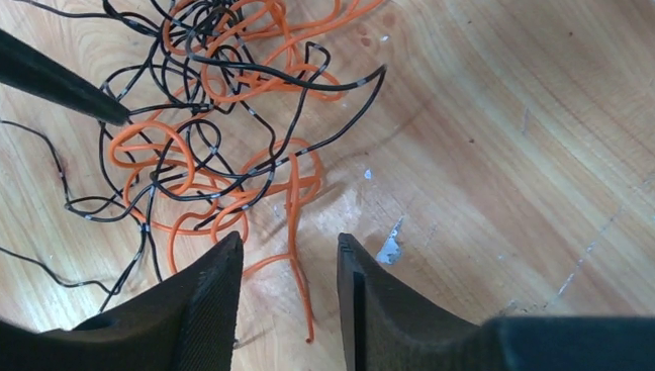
[request] What's the camera's distance to the spot at 53,308? A rough figure will do.
[reply] About 21 centimetres from the camera.
[request] How far away from the viewer does the spot at 515,129 sit? A rough figure will do.
[reply] 15 centimetres, roughly.
[request] Estimate the true distance between the spot at 183,307 and the spot at 306,288. A rough figure will do.
[reply] ~9 centimetres
[request] Please identify which of the spot at 165,98 and the spot at 306,288 is nearest the camera.
[reply] The spot at 306,288 is closest.
[request] Pick the farther one: the spot at 183,307 or the spot at 459,258.
[reply] That would be the spot at 459,258.
[request] How far back from the lens is the spot at 649,97? A rough figure will do.
[reply] 13 centimetres from the camera.
[request] What's the distance between the spot at 515,129 and the spot at 459,258? A rough figure will do.
[reply] They're about 5 centimetres apart.
